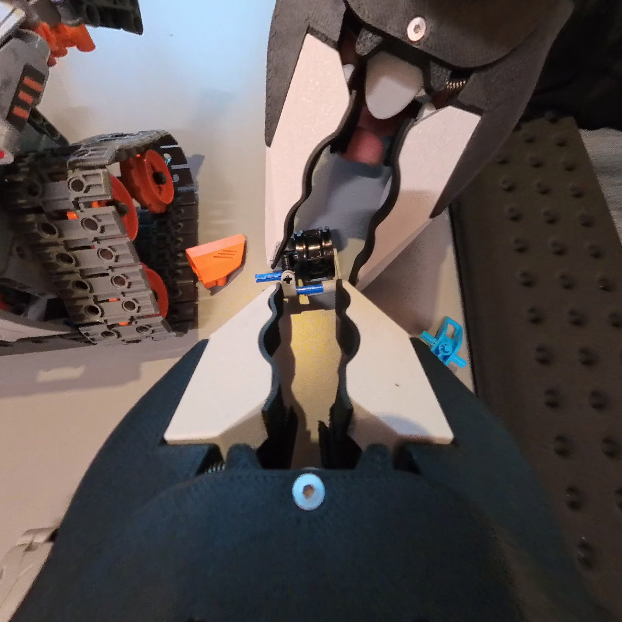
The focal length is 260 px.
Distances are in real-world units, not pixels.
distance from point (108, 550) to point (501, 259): 20 cm
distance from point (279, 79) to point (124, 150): 8 cm
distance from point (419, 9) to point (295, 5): 4 cm
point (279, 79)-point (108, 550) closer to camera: point (108, 550)
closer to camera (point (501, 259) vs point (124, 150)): point (124, 150)
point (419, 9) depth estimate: 9 cm
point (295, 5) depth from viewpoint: 9 cm
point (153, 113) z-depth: 21 cm
